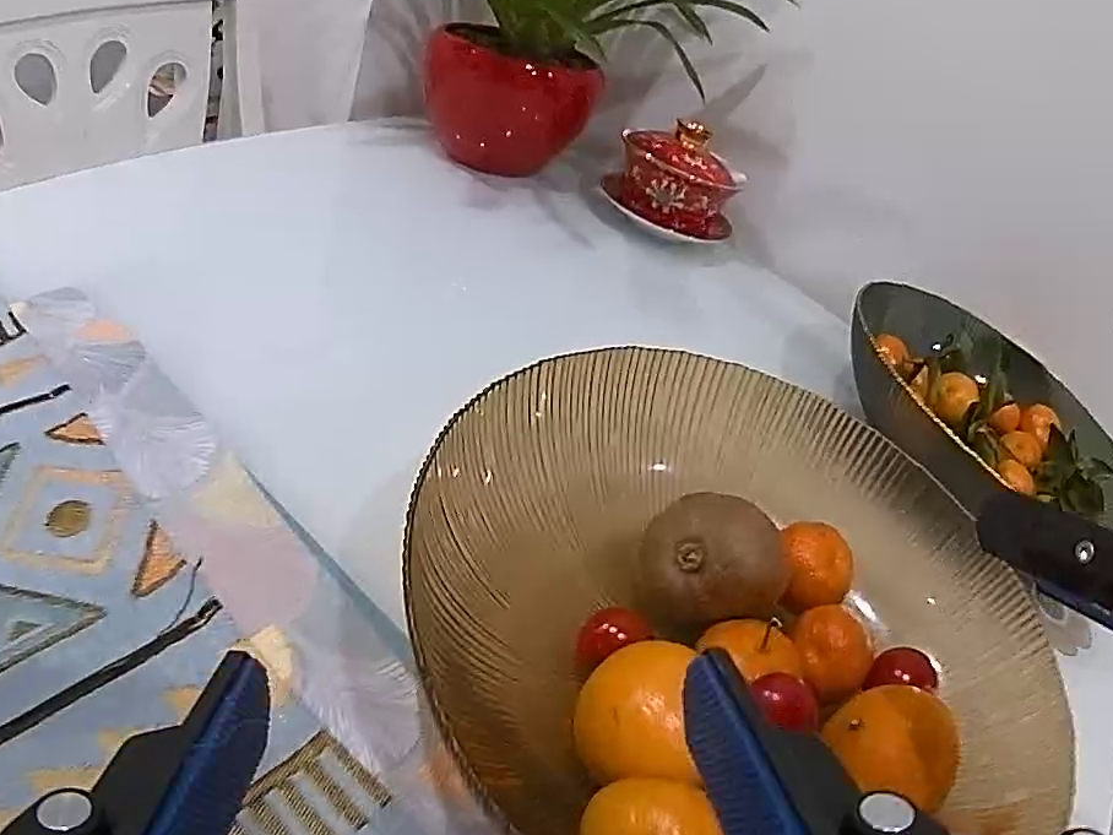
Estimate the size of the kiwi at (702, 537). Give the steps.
Real size ≈ 4.9 cm
Endpoints: (693, 493), (719, 619)
Size in the image = √((719 - 693)² + (619 - 493)²) = 129 px
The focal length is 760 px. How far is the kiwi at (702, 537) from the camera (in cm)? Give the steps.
Depth = focal length · real size / size in the image = 760 · 4.9 / 129 = 28.9 cm
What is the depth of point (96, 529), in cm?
25.0
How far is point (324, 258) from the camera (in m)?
0.45
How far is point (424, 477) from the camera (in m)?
0.23
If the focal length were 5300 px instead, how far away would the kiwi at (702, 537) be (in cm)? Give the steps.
Depth = focal length · real size / size in the image = 5300 · 4.9 / 129 = 201.3 cm
